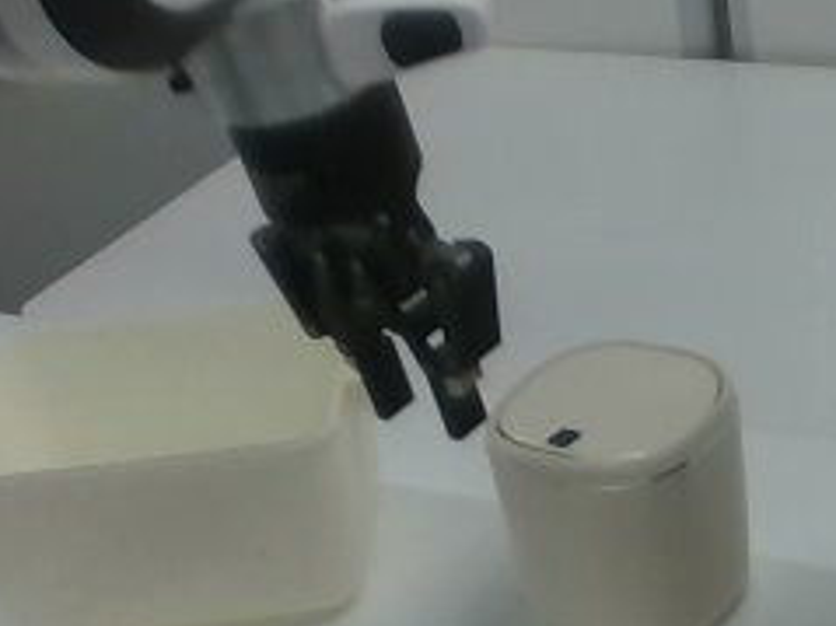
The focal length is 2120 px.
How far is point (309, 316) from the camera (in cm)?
99.9
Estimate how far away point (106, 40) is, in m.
0.763
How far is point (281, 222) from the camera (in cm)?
91.3
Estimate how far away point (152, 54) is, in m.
0.781
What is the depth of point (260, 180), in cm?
90.5
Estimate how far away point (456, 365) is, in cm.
94.1
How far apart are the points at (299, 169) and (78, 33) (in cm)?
14.7
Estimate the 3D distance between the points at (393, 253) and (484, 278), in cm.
4.1
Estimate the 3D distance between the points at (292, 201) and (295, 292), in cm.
9.7
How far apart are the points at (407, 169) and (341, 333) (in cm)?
10.6
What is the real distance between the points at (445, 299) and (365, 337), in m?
0.096
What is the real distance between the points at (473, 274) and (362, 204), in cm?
5.6
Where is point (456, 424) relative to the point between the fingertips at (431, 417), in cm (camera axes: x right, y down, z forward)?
1.4, 0.5, -2.9
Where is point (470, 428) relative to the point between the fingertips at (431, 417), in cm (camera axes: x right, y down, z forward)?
2.1, 0.6, -3.0
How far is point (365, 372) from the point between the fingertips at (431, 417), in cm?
3.8
